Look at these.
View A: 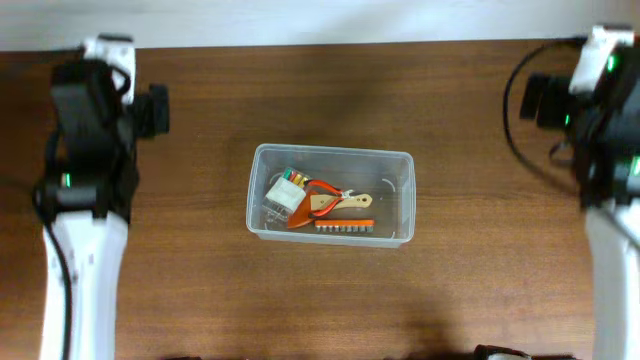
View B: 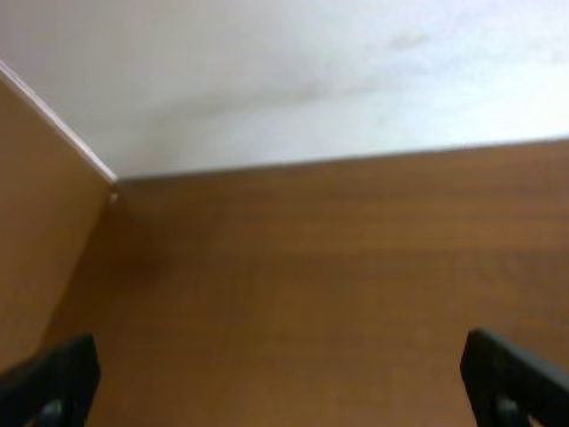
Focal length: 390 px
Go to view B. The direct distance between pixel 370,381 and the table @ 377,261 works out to 13.8 cm.
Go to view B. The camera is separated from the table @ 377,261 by 46.7 cm.
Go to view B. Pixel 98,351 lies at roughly 52.1 cm from the camera.
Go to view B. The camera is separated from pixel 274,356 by 44.1 cm.
